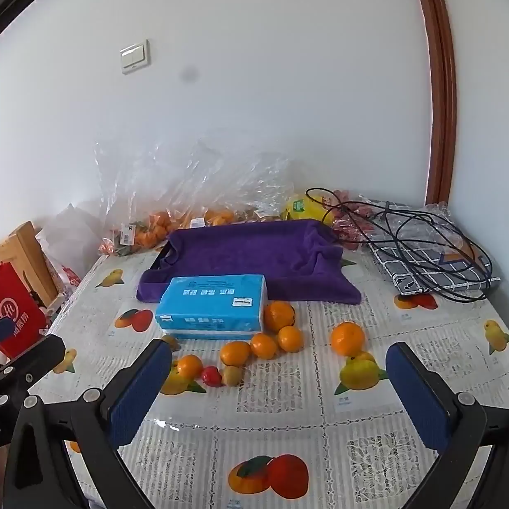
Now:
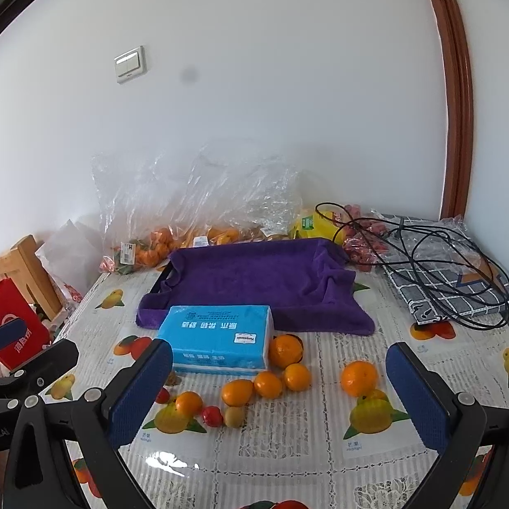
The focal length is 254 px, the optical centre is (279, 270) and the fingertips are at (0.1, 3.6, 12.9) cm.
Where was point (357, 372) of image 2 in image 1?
[345, 331]
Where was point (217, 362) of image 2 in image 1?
[216, 325]
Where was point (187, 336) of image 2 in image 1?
[188, 303]
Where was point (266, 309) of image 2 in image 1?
[261, 277]
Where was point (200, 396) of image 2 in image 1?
[199, 359]
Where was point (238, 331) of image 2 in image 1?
[235, 296]
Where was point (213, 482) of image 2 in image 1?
[212, 439]
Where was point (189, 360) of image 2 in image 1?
[190, 325]
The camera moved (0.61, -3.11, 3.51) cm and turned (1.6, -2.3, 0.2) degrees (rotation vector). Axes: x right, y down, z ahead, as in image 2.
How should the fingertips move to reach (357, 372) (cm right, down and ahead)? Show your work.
Match in image 1: (345, 331)
Lens distortion: too large to triangulate
Depth by eye ≈ 26.9 cm
Right of the camera ≈ 9.1 cm
Down from the camera ≈ 11.9 cm
From the fingertips = (right, down, depth) - fingertips = (9.1, 11.9, 26.9) - (0.1, 3.6, 12.9) = (9.0, 8.3, 14.0) cm
Between the fingers? no
